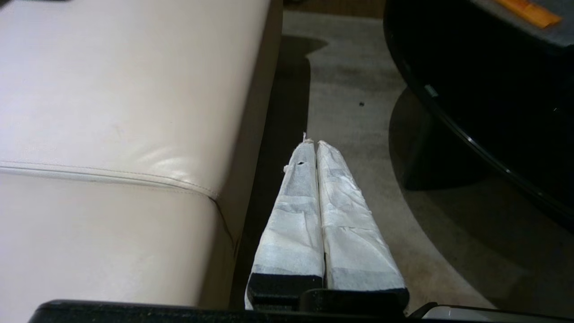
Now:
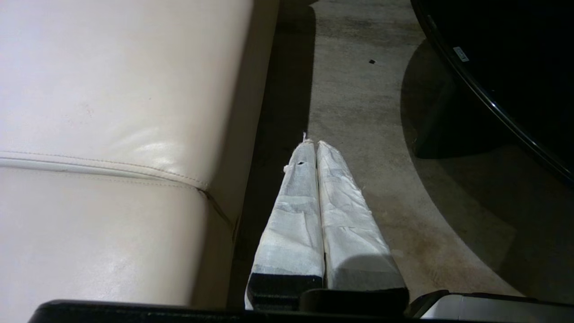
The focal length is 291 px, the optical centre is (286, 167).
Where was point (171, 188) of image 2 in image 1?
[187, 195]
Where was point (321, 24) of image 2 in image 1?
[315, 72]
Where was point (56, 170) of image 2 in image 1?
[86, 179]
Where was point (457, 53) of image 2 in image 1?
[428, 90]
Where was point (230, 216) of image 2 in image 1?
[233, 232]
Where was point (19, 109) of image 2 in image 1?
[58, 130]
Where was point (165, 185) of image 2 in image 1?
[181, 193]
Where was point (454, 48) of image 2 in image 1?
[425, 86]
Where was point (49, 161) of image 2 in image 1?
[81, 172]
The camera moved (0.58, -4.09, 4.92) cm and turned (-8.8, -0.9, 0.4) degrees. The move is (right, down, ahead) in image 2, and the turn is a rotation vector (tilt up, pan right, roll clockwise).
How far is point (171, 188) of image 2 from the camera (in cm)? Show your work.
In image 1: (187, 195)
Lens distortion: small
With the camera's turn undone = (187, 195) rotated by (8.8, 0.9, -0.4) degrees = (192, 151)
Disparity in y = 151 - 188 = -37 px
Pixels from centre = 151 - 167 = -16 px
Depth = (focal length · move down - pixels from centre · move ahead) / disparity = (291 · (-4.09) - (-16) · 4.92) / (-37) = (-1190.19 - (-78.72)) / (-37) = -1111.47 / (-37) = 30.0 cm
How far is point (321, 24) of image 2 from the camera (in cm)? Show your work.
In image 1: (315, 72)
Lens distortion: small
With the camera's turn undone = (315, 72) rotated by (8.8, 0.9, -0.4) degrees = (321, 19)
Disparity in y = 19 - 24 = -5 px, too small to triangulate
Estimated depth ≈ 100.7 cm
